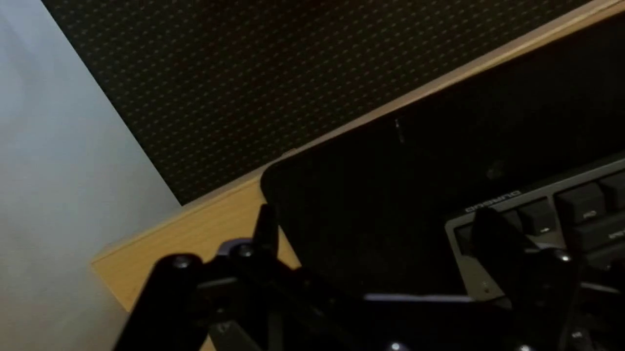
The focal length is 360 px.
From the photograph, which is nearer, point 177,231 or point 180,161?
point 177,231

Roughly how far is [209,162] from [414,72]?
2.117 feet

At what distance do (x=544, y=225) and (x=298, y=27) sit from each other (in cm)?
85.8

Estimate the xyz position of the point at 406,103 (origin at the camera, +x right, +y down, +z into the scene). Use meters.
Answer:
(0.057, -0.046, 0.222)

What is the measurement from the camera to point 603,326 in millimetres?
115

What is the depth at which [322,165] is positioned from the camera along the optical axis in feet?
0.767

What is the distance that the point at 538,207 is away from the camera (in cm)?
22.2

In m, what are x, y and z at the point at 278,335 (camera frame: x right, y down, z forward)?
(-0.010, 0.044, 0.098)

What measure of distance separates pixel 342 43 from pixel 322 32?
0.196 ft

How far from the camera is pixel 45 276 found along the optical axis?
0.598m

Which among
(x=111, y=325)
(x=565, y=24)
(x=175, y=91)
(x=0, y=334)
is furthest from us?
(x=175, y=91)

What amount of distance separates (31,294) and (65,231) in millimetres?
136

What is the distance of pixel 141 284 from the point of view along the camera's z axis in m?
0.268

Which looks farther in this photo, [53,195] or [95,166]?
[95,166]

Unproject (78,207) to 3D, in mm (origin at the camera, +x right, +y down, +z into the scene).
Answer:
(-479, 62, 729)

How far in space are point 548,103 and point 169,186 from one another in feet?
3.486

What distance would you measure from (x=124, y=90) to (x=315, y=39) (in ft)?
1.802

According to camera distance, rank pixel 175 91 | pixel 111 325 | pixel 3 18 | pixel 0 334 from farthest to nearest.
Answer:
1. pixel 175 91
2. pixel 3 18
3. pixel 111 325
4. pixel 0 334

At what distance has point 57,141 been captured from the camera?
0.758m

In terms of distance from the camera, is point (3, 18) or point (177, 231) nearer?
point (177, 231)

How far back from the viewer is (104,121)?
3.087 ft

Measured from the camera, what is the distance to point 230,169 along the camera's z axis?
1.095 metres

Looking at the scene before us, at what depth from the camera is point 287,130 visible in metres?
1.049
